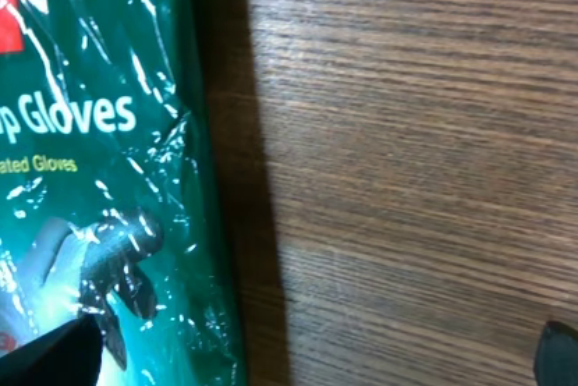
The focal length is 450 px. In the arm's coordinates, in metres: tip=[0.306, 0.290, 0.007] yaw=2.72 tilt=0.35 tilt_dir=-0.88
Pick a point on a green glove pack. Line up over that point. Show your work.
Green glove pack: pixel (49, 225)
Spot straight below the gripper: (345, 290)
Gap right in the picture ≈ -0.078 m
Gap up in the picture ≈ 0.013 m
Picture right, in the arm's axes = (cos(yaw), sin(yaw)) = (cos(2.72), sin(2.72)) = (-0.912, 0.409)
Picture up, in the arm's axes = (-sin(yaw), cos(yaw)) = (-0.409, -0.912)
Move = gap right × picture right + gap up × picture up = -0.078 × (-0.912, 0.409) + 0.013 × (-0.409, -0.912) = (0.066, -0.044) m
Target = tip + move = (0.306, 0.290) + (0.066, -0.044) = (0.372, 0.246) m
Length of the move = √(0.066² + (-0.044)²) = 0.079 m
Lined up before moving (within 0.02 m)? 0.079 ≥ 0.02, so no
